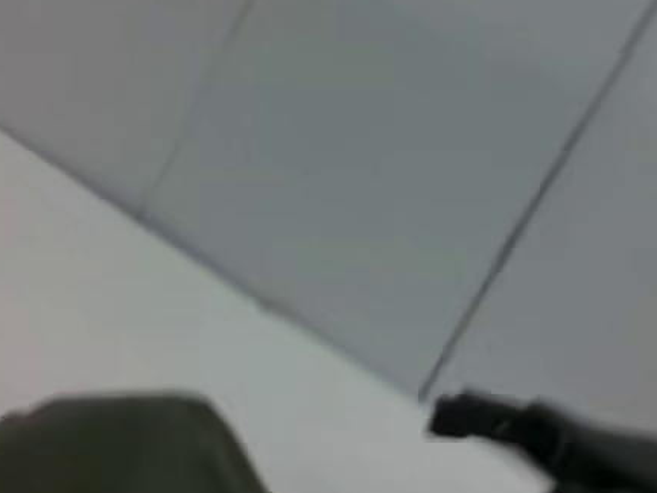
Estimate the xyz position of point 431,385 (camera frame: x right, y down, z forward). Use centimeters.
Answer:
(9.7, 13.2, 88.5)

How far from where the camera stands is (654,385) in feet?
2.681

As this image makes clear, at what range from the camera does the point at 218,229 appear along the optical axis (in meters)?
0.973

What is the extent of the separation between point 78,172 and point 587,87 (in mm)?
554

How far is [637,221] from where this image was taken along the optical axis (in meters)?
0.822

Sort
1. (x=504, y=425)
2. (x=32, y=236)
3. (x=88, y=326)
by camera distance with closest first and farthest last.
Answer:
(x=504, y=425) < (x=88, y=326) < (x=32, y=236)

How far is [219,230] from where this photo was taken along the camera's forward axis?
0.973 meters

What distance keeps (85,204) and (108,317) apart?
304 millimetres

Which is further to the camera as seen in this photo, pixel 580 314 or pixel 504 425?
pixel 580 314

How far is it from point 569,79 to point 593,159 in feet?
0.247

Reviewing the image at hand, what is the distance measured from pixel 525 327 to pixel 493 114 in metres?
0.199

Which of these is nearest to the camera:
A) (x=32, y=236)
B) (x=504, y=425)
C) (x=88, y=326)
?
(x=504, y=425)

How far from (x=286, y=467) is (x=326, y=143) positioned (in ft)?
1.345

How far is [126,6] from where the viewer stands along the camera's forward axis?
3.339 ft

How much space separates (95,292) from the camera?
732 mm

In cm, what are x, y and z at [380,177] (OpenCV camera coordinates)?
(5.1, -6.8, 90.7)

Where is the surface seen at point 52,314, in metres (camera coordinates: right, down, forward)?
(-0.194, 0.048, 0.644)

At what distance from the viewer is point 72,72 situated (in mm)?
1043

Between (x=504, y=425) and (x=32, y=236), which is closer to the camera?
(x=504, y=425)

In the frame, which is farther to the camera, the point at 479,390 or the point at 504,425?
the point at 479,390

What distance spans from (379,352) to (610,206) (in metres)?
0.253

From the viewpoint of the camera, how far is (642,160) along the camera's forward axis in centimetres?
82.2

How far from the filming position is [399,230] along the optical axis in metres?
0.900
